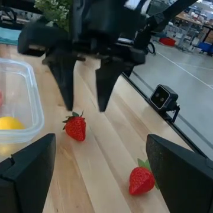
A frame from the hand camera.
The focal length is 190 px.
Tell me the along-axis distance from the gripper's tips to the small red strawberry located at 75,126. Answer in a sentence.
The remaining forward travel before the fingers are even with the small red strawberry located at 75,126 is 0.165 meters.
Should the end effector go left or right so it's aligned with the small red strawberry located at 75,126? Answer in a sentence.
To center on the small red strawberry located at 75,126, the arm must translate left.
